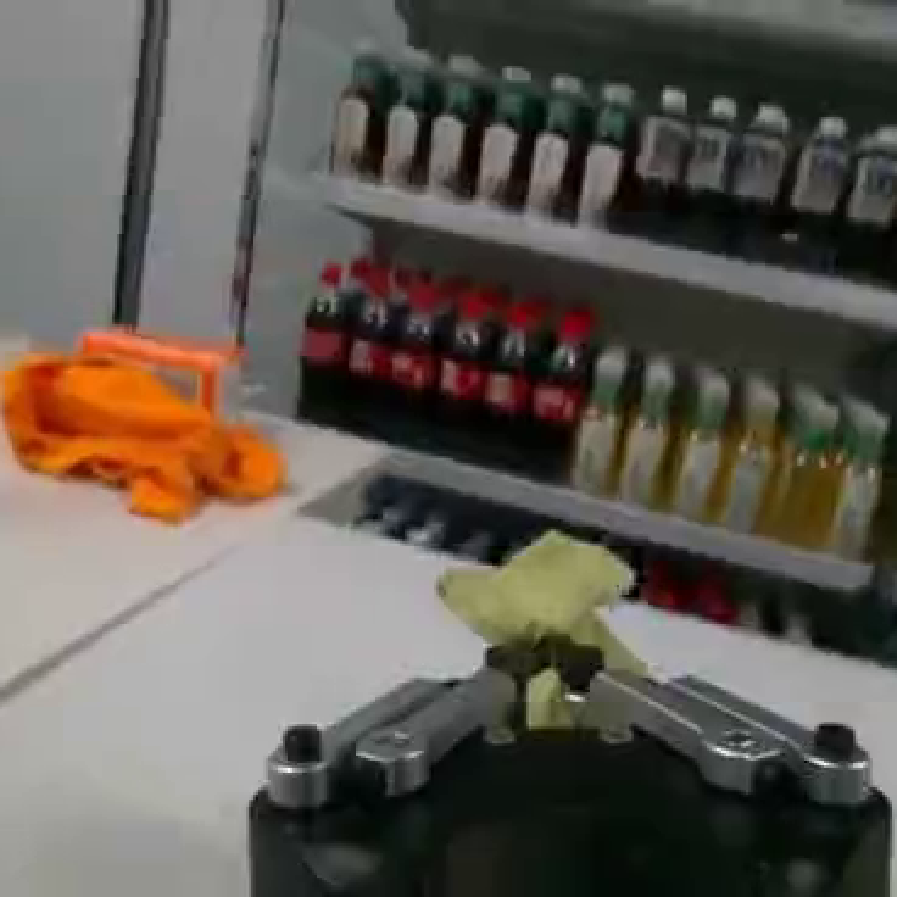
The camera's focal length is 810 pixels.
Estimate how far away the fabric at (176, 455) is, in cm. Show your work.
Actual span ≈ 24.2 cm
Edges: (1, 384), (272, 494)
Apparent span = √((272 - 1)² + (494 - 384)²) = 292 px
Depth = focal length × actual span / apparent span = 810 × 24.2 / 292 = 67.1 cm
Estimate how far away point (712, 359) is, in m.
1.373
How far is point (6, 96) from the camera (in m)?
1.803
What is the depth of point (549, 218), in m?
1.138
